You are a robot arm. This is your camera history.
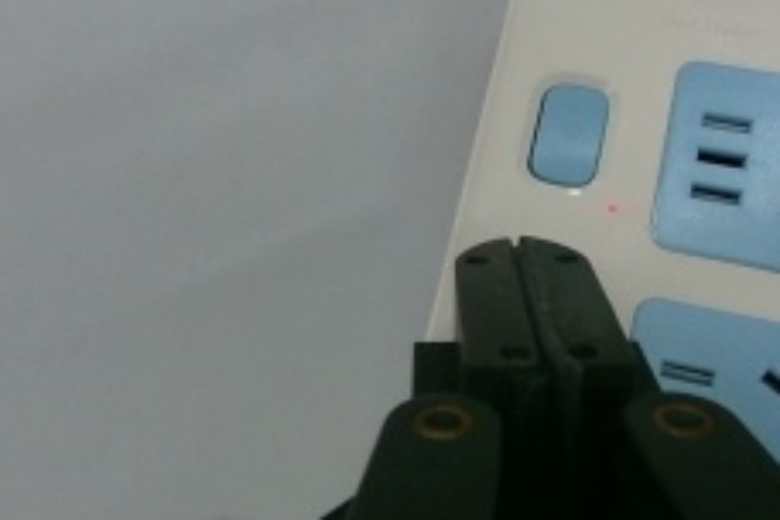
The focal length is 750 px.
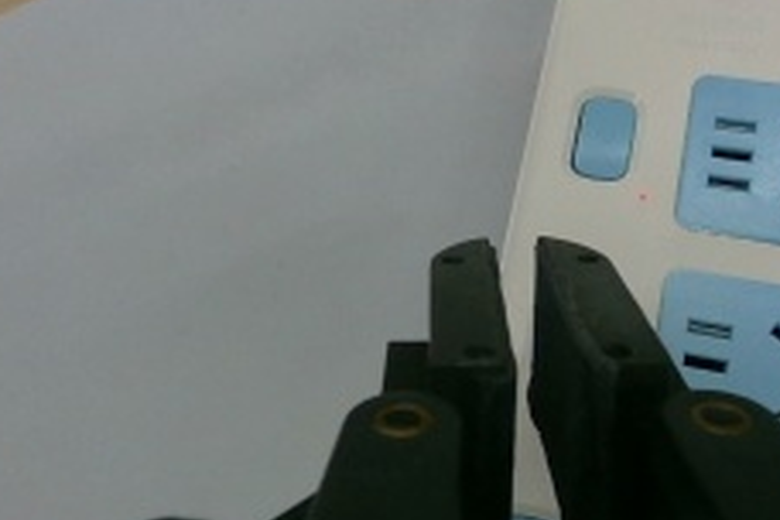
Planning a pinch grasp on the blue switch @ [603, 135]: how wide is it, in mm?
11 mm
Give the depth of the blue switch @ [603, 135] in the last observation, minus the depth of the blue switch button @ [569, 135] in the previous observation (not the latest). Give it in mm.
26 mm
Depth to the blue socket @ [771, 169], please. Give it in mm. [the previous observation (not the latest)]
119 mm
